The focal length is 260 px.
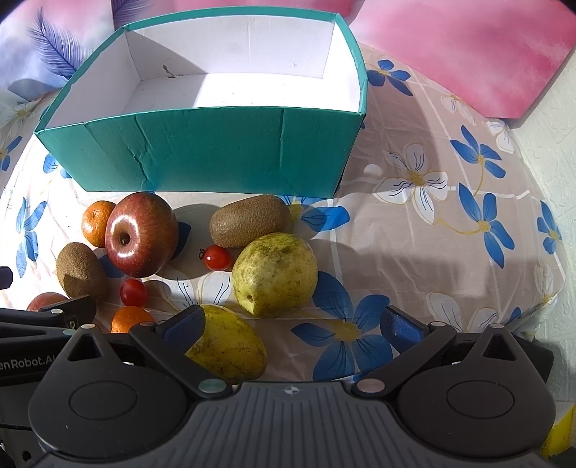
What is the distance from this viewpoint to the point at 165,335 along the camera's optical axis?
0.088 metres

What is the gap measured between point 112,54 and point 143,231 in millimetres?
258

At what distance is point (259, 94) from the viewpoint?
29.8 centimetres

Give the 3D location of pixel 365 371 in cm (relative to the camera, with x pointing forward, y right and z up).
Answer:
(20.0, 6.2, -10.7)

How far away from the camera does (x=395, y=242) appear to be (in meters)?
0.243

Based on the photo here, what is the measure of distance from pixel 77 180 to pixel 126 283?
0.142 m

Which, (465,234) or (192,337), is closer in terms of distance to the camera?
(192,337)

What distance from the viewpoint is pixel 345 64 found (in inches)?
8.79

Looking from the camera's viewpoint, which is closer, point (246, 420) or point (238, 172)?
point (246, 420)

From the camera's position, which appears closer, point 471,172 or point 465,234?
point 465,234

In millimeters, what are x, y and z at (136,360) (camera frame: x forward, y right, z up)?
(74, -52, -40)

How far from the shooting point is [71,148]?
0.548 feet

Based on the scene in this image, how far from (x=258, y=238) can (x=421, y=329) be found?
5.14 inches

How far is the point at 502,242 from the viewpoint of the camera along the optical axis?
257 millimetres

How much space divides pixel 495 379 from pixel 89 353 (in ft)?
0.399

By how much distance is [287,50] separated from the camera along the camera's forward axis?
0.908 feet

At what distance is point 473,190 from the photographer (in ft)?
0.917

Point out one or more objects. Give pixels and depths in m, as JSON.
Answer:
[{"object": "kiwi", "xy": [247, 220], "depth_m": 0.197}, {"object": "cherry tomato", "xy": [216, 257], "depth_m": 0.211}]
